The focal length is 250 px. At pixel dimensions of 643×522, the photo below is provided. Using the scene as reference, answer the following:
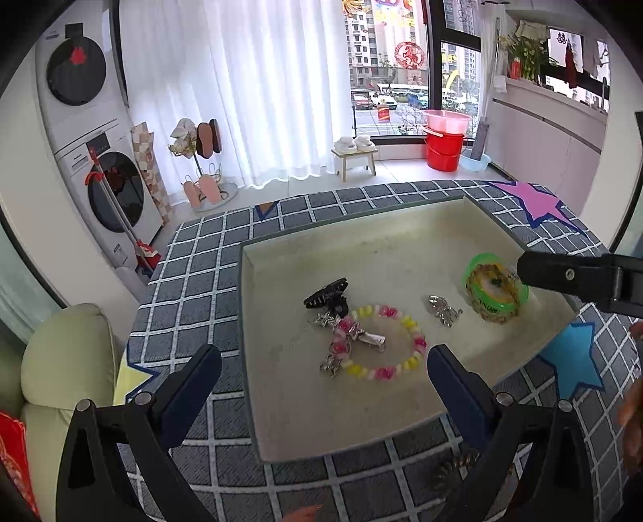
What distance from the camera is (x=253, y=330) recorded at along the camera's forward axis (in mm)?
199

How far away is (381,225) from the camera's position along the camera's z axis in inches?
10.81

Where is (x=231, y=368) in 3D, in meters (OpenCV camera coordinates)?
(-0.079, 0.080, 0.189)

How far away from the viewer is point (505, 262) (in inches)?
8.41

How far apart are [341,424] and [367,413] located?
0.020m

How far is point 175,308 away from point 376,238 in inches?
9.55

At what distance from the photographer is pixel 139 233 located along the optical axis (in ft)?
3.977

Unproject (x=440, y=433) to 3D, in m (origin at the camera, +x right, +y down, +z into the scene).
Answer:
(0.081, 0.111, 0.134)

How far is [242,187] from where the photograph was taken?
175.4 centimetres

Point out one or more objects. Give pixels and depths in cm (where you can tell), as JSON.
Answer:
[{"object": "shallow cream rectangular tray", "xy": [362, 438]}, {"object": "translucent green bangle", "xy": [496, 287]}, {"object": "separate silver trinket", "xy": [444, 310], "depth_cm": 19.5}]

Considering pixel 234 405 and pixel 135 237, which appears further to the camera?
pixel 135 237

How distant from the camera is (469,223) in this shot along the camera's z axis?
11.05 inches

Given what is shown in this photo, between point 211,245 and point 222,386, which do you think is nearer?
point 222,386

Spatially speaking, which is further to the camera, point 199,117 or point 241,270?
point 199,117

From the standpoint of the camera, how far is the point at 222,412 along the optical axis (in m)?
0.162

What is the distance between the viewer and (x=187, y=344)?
0.208 m

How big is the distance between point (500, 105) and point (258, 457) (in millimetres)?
2304

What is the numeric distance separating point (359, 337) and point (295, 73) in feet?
5.523
